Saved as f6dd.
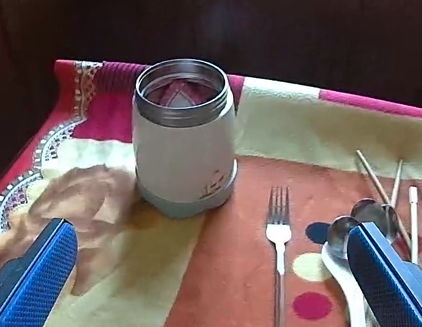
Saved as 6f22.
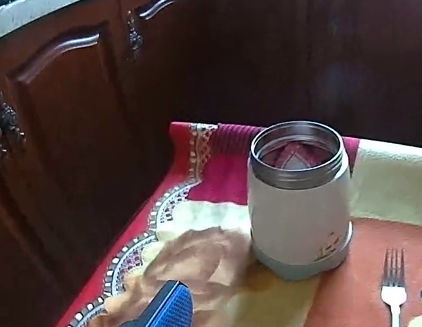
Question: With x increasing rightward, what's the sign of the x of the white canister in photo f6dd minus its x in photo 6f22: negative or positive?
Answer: Negative.

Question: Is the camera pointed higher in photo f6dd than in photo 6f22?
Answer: No.

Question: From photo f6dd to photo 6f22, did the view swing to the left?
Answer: Yes.

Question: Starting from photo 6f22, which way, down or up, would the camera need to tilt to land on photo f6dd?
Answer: Down.

